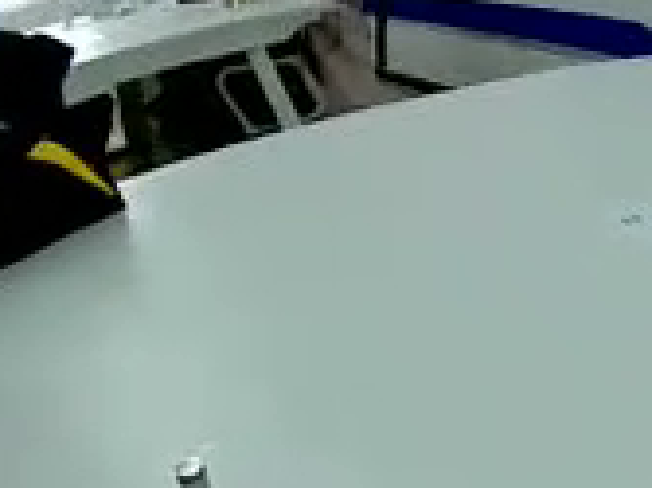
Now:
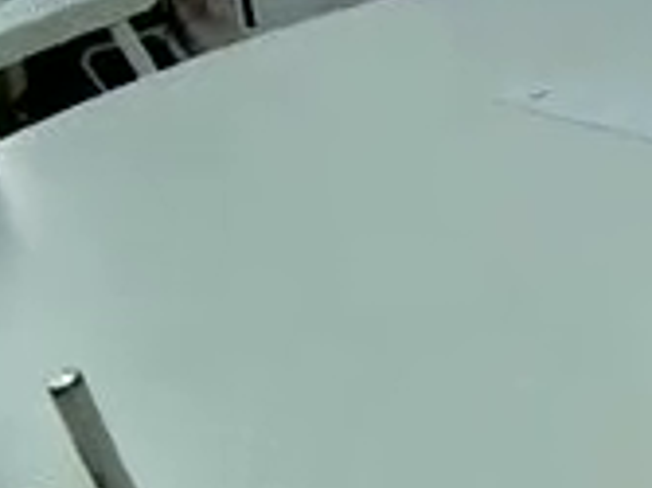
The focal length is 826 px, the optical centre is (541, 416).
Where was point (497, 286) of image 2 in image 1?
[556, 416]
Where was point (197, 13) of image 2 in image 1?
[332, 46]
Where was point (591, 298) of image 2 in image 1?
[631, 439]
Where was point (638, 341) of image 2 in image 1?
out of view
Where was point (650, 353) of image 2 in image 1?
out of view
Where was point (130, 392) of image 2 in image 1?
[238, 463]
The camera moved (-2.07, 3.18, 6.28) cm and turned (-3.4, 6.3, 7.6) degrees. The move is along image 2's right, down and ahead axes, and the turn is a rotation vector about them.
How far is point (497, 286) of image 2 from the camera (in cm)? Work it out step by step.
In image 1: (556, 416)
Lens distortion: small
Corrected for the turn = (556, 416) rotated by (3.4, -6.3, -7.6) degrees = (462, 371)
Disparity in y = 371 - 286 = 85 px
Pixels from centre = 371 - 416 = -45 px
Depth = (focal length * move down - pixels from centre * move ahead) / disparity = (826 * 3.18 - (-45) * 6.28) / 85 = (2626.68 - (-282.6)) / 85 = 2909.28 / 85 = 34.2 cm
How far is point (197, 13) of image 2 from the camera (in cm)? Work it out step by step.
In image 1: (332, 46)
Lens distortion: too large to triangulate
Depth by eye ~ 220.2 cm
